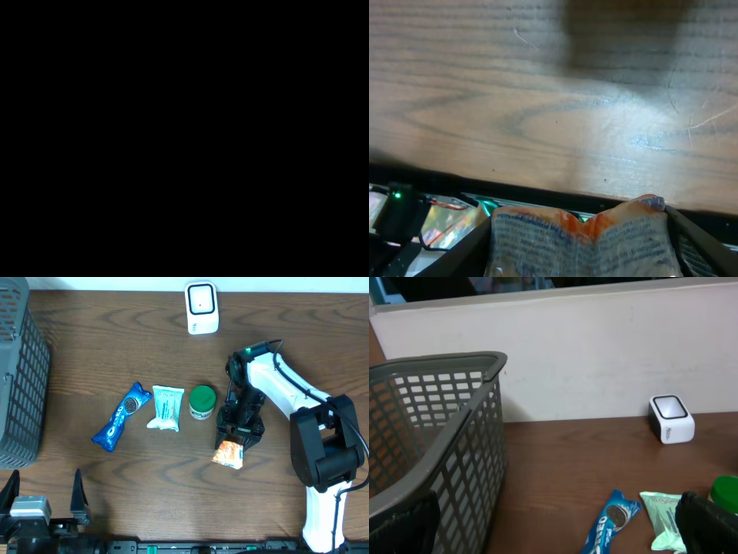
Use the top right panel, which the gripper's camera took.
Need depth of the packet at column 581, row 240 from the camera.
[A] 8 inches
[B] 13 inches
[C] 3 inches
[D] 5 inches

[C] 3 inches

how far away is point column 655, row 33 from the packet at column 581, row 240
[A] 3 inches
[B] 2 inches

[A] 3 inches

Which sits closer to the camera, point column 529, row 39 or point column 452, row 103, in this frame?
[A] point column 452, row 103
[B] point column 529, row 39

[B] point column 529, row 39

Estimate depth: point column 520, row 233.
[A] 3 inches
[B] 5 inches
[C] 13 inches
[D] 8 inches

[A] 3 inches

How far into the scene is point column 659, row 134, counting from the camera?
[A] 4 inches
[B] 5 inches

[B] 5 inches

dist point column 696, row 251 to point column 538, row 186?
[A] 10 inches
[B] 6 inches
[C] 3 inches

[A] 10 inches

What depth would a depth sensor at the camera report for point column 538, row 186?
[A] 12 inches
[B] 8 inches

[A] 12 inches

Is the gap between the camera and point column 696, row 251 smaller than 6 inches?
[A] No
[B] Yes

[B] Yes

